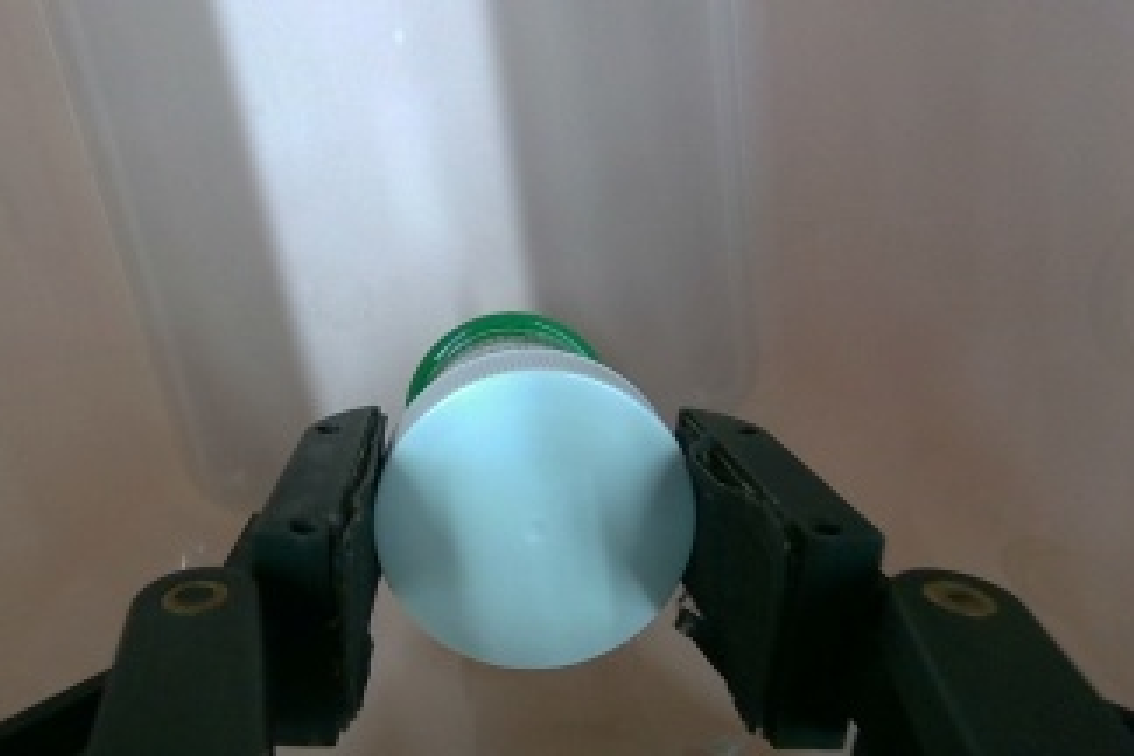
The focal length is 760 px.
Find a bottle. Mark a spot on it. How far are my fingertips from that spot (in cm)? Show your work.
Where the fingertips would meet: at (521, 463), depth ≈ 11.2 cm
Bottle: at (533, 523), depth ≈ 8.8 cm
Ahead = object depth - fingertip depth = 8.8 - 11.2 = -2.4 cm
Right of the fingertips ≈ 0.0 cm
Down from the fingertips ≈ 0.5 cm
Distance = √(ahead² + right² + down²) = √((-2.4)² + 0.0² + 0.5²) = 2.5 cm
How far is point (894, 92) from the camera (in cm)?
16.7
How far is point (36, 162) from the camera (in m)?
0.164
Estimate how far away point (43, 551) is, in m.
0.192
